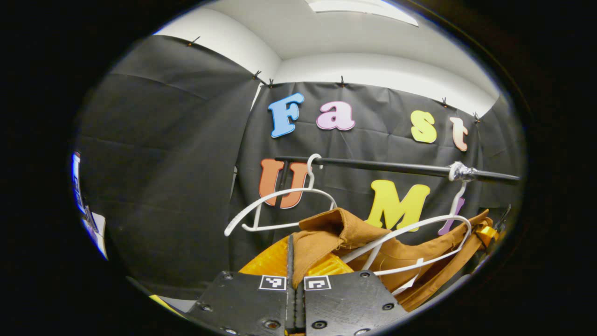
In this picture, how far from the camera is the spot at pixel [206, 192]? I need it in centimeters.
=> Approx. 66 centimeters.
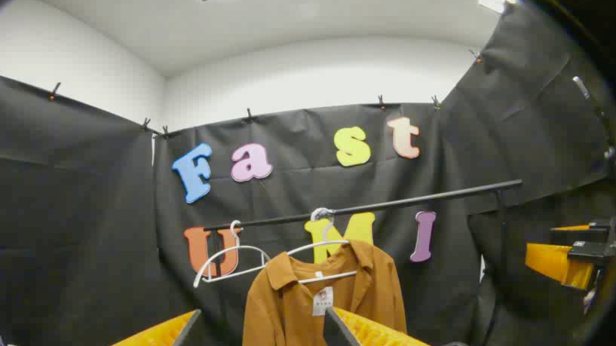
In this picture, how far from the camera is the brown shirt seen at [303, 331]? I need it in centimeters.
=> Approx. 42 centimeters.
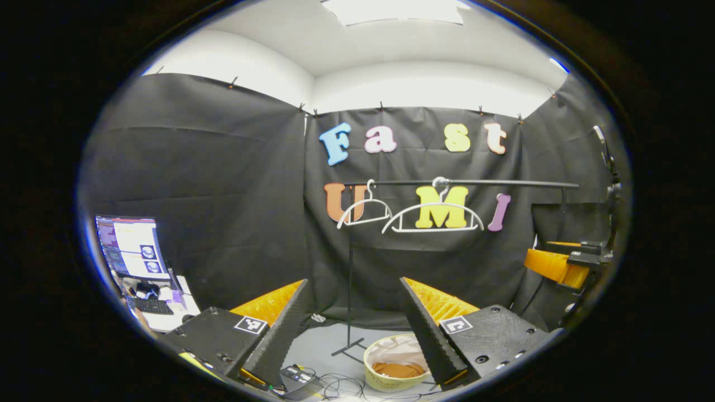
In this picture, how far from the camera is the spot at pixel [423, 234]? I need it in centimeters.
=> Approx. 102 centimeters.
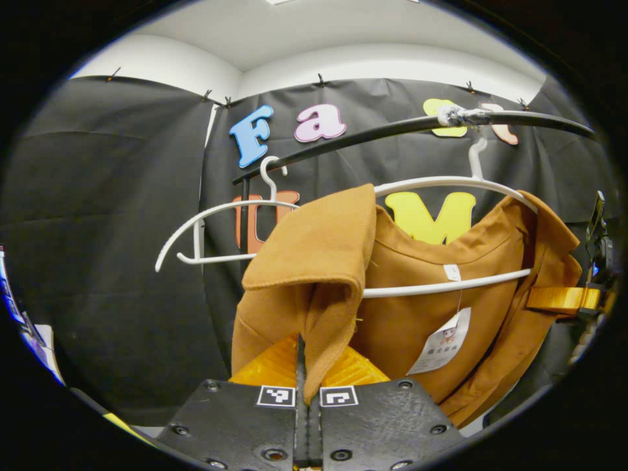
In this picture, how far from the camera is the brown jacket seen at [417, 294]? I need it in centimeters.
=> Approx. 14 centimeters.
